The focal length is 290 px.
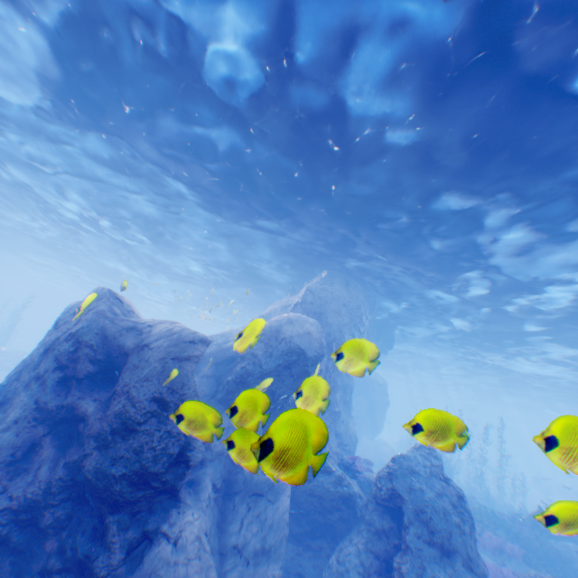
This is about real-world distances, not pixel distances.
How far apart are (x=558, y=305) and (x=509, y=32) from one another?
1367 cm

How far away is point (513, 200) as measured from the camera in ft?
29.1

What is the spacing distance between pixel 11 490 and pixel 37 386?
206cm

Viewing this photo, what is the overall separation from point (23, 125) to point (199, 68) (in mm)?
9530

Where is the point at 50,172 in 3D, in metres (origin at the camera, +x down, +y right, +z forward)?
(-5.99, -12.33, 14.91)

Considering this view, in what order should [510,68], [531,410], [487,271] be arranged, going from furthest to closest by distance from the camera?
[531,410] > [487,271] > [510,68]

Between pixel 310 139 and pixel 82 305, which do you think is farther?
pixel 310 139

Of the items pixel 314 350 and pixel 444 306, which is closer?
pixel 314 350

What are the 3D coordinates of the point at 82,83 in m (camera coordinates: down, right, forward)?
(-6.42, -6.45, 9.03)

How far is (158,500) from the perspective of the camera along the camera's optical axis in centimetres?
589

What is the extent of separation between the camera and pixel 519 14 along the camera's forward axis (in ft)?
16.8

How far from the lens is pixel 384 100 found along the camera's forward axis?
280 inches

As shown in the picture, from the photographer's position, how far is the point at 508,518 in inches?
671

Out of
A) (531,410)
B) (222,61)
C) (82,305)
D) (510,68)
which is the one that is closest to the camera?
(82,305)

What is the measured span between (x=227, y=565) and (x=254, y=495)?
167 cm

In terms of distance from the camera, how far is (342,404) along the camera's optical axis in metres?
18.2

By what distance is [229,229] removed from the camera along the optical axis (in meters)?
15.6

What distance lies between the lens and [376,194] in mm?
10211

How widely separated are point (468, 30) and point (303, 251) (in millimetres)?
10927

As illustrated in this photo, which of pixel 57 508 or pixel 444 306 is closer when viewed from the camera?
pixel 57 508

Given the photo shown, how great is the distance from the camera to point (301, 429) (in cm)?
210

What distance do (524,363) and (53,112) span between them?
3389cm

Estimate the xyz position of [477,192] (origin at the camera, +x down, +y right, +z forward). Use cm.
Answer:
(-299, 585, 898)
